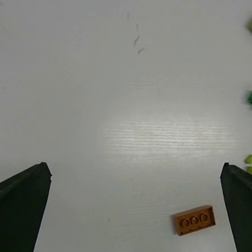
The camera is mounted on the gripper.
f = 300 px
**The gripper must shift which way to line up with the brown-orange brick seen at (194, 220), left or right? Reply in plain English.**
I'm going with right.

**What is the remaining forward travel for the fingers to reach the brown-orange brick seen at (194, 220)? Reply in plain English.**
0.116 meters or so.

